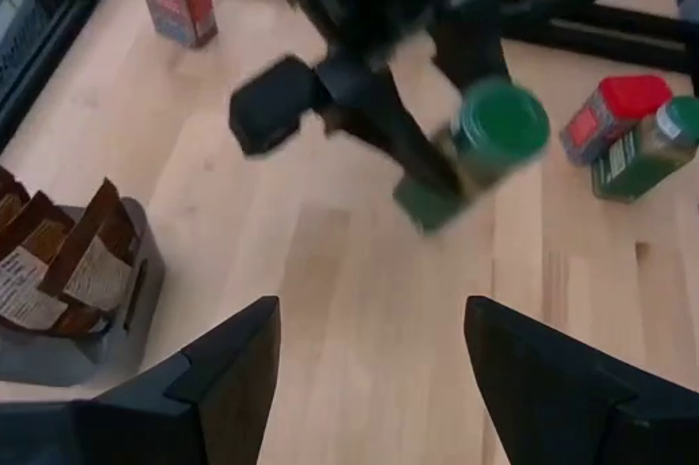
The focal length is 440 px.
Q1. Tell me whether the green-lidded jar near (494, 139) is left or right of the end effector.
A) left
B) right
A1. B)

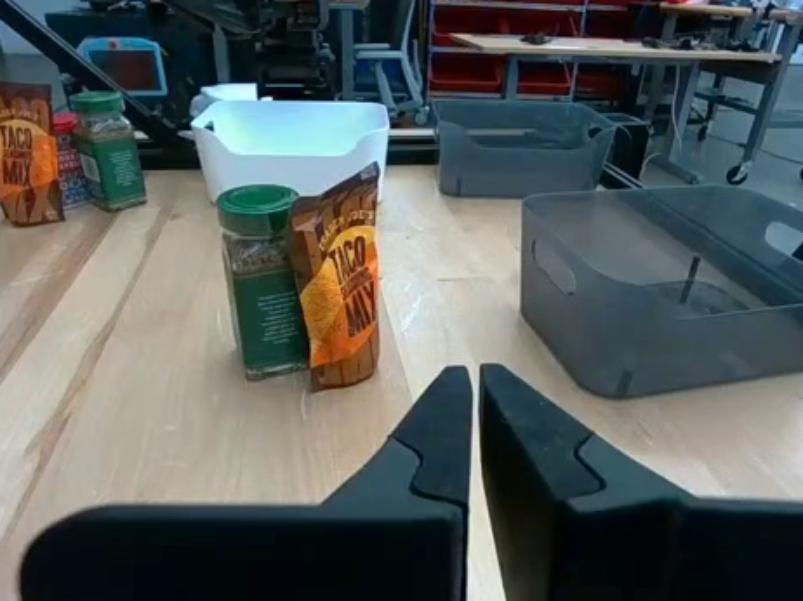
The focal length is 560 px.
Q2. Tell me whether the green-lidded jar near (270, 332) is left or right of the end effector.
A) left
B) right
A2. A)

